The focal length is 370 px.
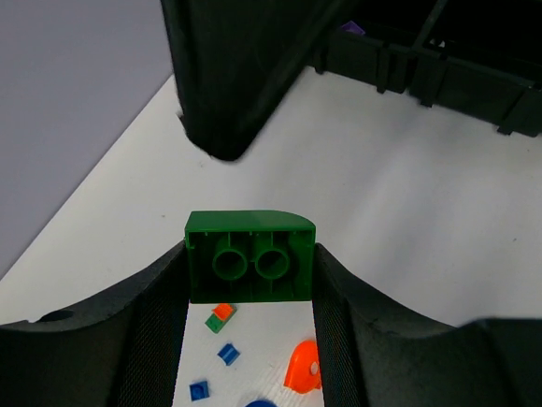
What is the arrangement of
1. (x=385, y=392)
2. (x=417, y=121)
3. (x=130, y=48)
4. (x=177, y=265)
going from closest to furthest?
1. (x=385, y=392)
2. (x=177, y=265)
3. (x=417, y=121)
4. (x=130, y=48)

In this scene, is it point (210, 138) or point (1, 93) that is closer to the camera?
point (210, 138)

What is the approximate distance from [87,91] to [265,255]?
1.401 feet

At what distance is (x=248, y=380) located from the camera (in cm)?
36.3

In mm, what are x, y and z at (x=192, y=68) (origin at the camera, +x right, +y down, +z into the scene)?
(-15, -26, 71)

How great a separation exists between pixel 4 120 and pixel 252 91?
0.435 metres

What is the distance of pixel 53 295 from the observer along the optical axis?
44.5 centimetres

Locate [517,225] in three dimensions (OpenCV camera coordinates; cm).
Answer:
(25.0, 2.2, 37.0)

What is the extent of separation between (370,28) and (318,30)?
0.504 m

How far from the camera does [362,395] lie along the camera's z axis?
0.219 ft

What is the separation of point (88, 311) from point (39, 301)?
45.4 centimetres

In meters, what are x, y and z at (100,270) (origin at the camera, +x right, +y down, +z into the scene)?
(-0.211, 0.083, 0.446)

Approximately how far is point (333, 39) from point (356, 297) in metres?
0.394

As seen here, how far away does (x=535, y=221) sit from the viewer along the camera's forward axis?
368 mm

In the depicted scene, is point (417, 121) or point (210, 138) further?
point (417, 121)

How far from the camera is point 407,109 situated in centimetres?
44.9

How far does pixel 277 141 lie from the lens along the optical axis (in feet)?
1.537

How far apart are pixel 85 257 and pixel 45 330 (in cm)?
44.7

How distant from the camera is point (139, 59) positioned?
504mm

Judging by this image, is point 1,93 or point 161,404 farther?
point 1,93

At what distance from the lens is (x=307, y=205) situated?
1.394ft

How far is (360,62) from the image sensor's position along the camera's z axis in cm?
43.4

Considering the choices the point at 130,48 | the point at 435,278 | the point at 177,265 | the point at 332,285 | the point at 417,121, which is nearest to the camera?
the point at 332,285
